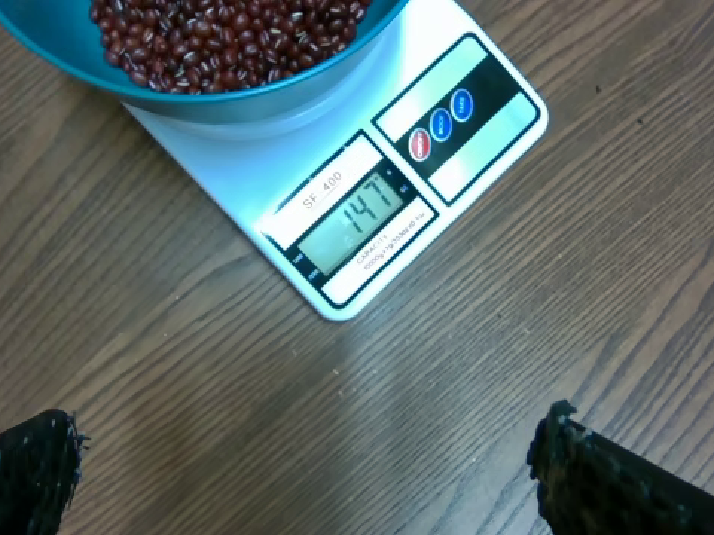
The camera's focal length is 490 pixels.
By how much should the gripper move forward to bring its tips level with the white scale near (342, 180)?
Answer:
152 millimetres
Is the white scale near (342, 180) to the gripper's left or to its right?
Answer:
right
